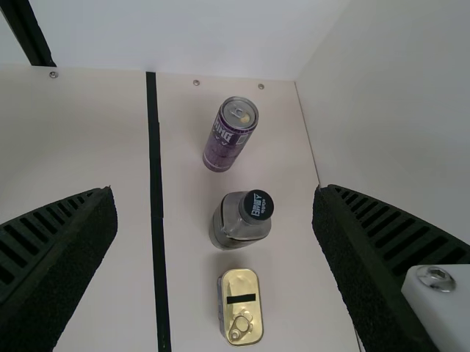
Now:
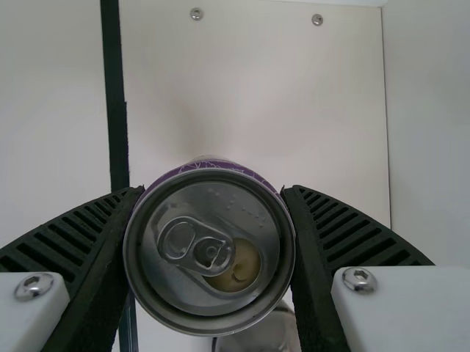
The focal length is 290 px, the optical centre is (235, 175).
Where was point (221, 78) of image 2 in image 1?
[211, 112]
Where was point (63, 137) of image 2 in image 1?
[124, 139]
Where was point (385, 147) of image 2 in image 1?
[309, 149]
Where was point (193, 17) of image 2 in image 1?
[195, 84]
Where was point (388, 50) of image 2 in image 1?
[301, 100]
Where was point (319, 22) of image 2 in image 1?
[262, 88]
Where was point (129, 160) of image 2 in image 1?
[161, 152]
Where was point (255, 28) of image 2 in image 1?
[228, 90]
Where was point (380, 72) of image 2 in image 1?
[299, 111]
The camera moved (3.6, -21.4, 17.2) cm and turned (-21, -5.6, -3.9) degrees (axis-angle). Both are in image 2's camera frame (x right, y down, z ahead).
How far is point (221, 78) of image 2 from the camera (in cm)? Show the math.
Same point in image 1: (211, 112)
Lens distortion: small
Without the rotation = (211, 112) rotated by (21, 5.6, 3.9) degrees = (247, -16)
Disparity in y = -16 - 78 = -94 px
Pixels from centre = -16 - 175 = -191 px
Depth = (focal length * move down - pixels from centre * move ahead) / disparity = (290 * (-21.4) - (-191) * 17.2) / (-94) = (-6206 - (-3285.2)) / (-94) = -2920.8 / (-94) = 31.1 cm
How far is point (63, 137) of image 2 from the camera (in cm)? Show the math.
Same point in image 1: (124, 139)
Lens distortion: small
Without the rotation = (124, 139) rotated by (21, 5.6, 3.9) degrees = (151, 16)
Disparity in y = 16 - 137 = -121 px
Pixels from centre = 16 - 175 = -159 px
Depth = (focal length * move down - pixels from centre * move ahead) / disparity = (290 * (-21.4) - (-159) * 17.2) / (-121) = (-6206 - (-2734.8)) / (-121) = -3471.2 / (-121) = 28.7 cm
